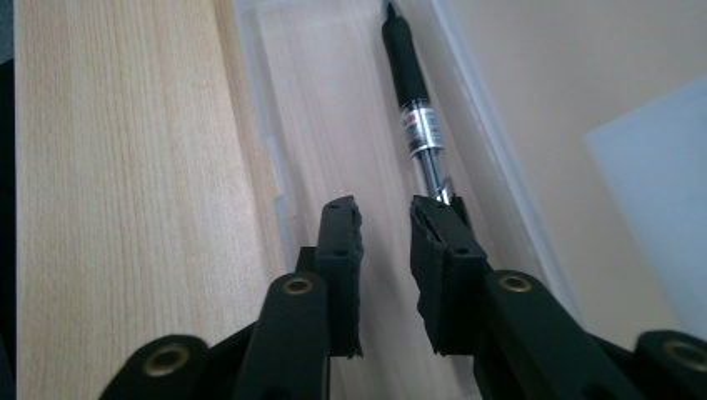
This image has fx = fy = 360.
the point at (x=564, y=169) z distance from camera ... 0.13 m
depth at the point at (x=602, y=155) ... 0.14 m
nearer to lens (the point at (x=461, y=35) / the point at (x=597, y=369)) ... the point at (x=597, y=369)
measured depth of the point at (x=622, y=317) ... 0.12 m
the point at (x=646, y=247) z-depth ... 0.12 m
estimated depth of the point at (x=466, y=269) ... 0.07 m
